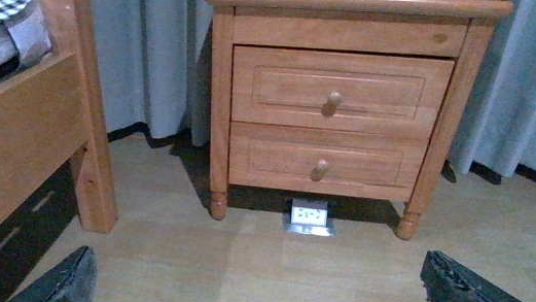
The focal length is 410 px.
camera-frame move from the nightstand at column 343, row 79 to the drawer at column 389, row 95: 8.2 centimeters right, 2.7 centimeters down and 0.0 centimeters forward
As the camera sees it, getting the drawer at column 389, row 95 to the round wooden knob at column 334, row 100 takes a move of 9.1 centimeters left, 0.6 centimeters down and 1.9 centimeters forward.
